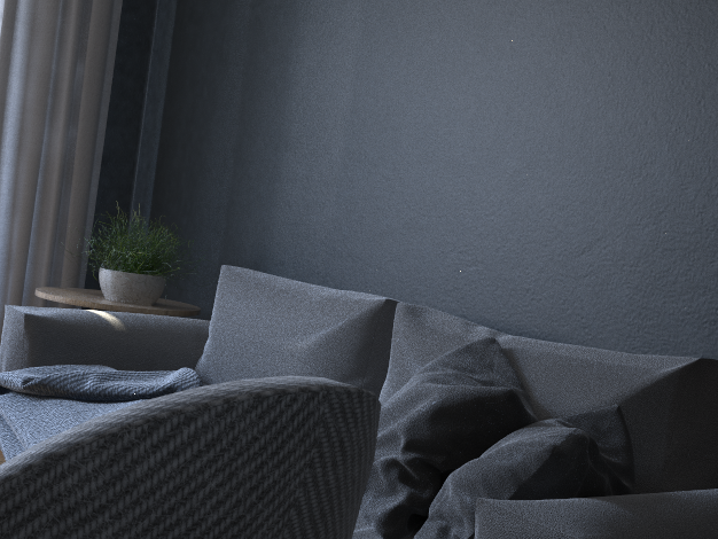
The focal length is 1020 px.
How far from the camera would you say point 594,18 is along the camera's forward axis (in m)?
2.51

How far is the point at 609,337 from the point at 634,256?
0.20 meters

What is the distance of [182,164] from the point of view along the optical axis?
13.7 feet

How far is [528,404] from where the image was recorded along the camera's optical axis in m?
1.99

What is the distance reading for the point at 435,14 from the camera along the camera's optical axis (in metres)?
2.98

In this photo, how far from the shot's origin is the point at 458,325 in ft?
7.88

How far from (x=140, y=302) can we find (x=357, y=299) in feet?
3.71

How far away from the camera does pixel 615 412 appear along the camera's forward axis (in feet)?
6.13

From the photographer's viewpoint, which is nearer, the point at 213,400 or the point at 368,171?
the point at 213,400

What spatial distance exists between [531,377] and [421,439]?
1.25 ft

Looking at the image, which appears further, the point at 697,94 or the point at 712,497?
the point at 697,94

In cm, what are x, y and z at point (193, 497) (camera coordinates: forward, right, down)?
(67, -11, 15)

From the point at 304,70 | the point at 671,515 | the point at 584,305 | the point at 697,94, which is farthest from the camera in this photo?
the point at 304,70

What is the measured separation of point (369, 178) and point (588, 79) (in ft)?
2.81

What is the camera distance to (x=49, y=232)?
13.4ft

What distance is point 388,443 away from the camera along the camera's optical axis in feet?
6.12

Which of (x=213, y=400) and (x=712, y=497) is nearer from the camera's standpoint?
(x=213, y=400)

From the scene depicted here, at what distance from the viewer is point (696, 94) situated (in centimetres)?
226

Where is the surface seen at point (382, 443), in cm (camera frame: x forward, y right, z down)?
(188, 4, 32)

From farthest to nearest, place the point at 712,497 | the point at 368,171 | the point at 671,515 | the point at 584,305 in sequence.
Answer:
the point at 368,171 → the point at 584,305 → the point at 712,497 → the point at 671,515

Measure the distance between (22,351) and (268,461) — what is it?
2435 mm

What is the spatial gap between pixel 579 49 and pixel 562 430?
4.05ft

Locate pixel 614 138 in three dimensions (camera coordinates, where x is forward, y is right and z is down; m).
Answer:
(2.43, 0.60, -0.31)
